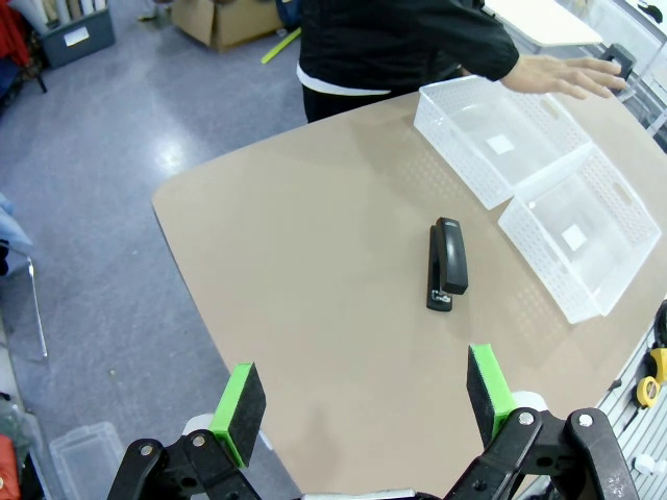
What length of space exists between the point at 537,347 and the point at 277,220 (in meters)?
0.389

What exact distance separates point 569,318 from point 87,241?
5.413 feet

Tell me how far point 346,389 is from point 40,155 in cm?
203.6

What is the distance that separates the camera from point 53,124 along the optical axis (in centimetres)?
162.0

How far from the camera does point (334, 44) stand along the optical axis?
61.6cm

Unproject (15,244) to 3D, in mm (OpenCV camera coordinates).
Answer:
(-1314, -47, 1156)

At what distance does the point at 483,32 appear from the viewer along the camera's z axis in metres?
0.417

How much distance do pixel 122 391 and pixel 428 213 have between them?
1.197 metres

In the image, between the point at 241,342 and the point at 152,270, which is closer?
the point at 241,342

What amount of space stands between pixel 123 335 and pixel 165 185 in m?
0.990

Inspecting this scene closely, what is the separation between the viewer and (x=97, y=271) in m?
1.307

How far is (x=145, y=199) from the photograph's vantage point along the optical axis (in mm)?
1486

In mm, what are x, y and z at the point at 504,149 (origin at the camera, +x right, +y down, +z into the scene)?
(303, -189, 608)

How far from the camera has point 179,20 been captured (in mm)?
1912

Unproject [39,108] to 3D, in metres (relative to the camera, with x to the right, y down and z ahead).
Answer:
(-1.794, -0.892, 1.663)

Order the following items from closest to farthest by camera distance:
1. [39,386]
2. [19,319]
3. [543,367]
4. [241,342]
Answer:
[241,342]
[543,367]
[39,386]
[19,319]

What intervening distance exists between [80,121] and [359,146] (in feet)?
6.170

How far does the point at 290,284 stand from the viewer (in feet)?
1.469

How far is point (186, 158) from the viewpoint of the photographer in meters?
1.609

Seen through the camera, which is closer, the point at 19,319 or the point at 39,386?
the point at 39,386

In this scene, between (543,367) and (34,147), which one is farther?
(34,147)

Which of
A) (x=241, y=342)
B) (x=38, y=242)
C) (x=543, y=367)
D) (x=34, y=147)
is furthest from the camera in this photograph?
(x=34, y=147)

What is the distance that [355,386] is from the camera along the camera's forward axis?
40.4 cm
